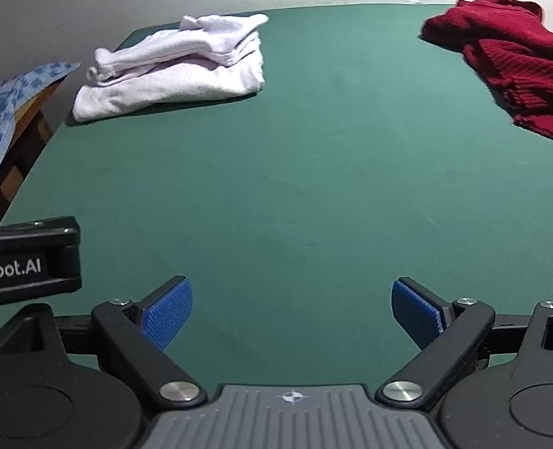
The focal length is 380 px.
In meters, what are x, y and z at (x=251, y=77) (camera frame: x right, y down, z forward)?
(-0.030, -0.168, 0.414)

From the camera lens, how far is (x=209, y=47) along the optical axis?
16.66 inches

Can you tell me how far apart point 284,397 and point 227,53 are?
438mm

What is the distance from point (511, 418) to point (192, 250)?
0.850ft

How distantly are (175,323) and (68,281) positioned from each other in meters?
0.04

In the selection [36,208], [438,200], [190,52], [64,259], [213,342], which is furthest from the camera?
[190,52]

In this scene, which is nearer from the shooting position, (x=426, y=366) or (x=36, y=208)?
(x=426, y=366)

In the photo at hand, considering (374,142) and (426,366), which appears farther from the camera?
(374,142)

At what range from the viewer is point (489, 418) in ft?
0.16

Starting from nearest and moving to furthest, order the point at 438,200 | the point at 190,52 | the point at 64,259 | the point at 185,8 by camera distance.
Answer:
the point at 64,259 → the point at 438,200 → the point at 190,52 → the point at 185,8

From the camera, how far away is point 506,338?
0.09m

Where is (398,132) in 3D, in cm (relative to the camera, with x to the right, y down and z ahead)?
(12.0, -9.0, 35.4)

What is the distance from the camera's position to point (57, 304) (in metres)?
0.26

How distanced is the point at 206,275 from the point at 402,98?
0.29 metres

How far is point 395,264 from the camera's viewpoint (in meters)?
0.26

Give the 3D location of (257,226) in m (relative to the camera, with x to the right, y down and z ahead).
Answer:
(-0.015, 0.002, 0.295)

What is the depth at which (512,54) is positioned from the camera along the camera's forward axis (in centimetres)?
36.7

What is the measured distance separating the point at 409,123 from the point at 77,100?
400mm

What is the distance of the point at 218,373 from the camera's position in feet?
0.72

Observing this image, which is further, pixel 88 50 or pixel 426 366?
pixel 88 50

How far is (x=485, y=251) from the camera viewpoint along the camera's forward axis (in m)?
0.25

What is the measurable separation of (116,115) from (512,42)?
1.711 ft

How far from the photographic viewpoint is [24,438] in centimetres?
4.2
